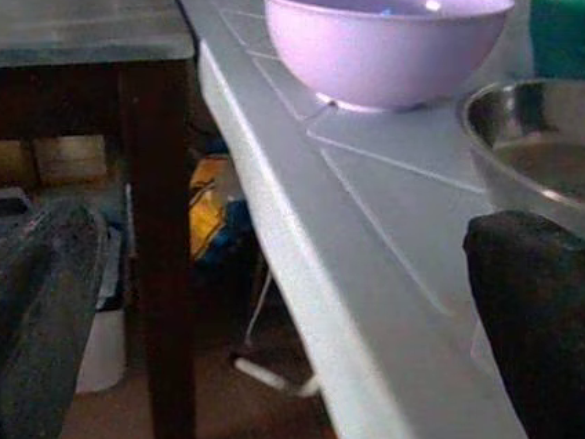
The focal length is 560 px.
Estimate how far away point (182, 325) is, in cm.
68.4
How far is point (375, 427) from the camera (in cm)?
15.8
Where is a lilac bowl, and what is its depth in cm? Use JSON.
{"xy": [375, 40], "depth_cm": 27.3}
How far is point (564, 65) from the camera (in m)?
0.357
